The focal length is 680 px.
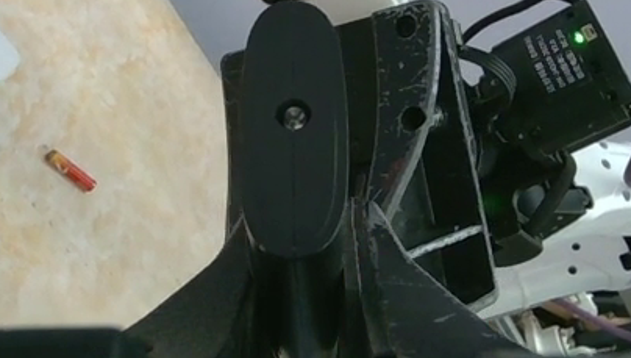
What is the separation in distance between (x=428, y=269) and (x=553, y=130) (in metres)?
0.10

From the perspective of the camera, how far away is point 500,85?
289mm

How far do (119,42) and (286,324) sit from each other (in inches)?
23.33

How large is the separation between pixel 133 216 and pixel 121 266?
0.168 ft

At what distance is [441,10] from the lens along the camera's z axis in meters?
0.23

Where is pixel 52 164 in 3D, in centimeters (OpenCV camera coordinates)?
(-19.9, -1.1, 51.1)

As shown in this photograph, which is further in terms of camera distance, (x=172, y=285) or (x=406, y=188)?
(x=172, y=285)

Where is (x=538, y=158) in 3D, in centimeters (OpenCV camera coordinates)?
(9.9, -0.9, 30.1)

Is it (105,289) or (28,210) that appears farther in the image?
(105,289)

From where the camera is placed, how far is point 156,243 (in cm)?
58.8

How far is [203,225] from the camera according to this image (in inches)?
26.09

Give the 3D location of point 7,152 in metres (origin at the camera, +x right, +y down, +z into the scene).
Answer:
(-0.219, -0.019, 0.476)

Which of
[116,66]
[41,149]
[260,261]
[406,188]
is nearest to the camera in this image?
[260,261]

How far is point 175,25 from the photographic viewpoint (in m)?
0.76

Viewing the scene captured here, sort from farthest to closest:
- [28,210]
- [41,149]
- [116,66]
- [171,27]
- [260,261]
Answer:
[171,27] > [116,66] > [41,149] > [28,210] > [260,261]

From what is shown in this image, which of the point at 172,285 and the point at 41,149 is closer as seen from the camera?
the point at 41,149

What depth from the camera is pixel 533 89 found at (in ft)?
0.95

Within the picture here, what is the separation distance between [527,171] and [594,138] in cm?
4.6

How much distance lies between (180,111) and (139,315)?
9.48 inches

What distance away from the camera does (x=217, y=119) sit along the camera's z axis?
76.3 centimetres

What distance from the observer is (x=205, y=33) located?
842mm

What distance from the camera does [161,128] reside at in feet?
2.16
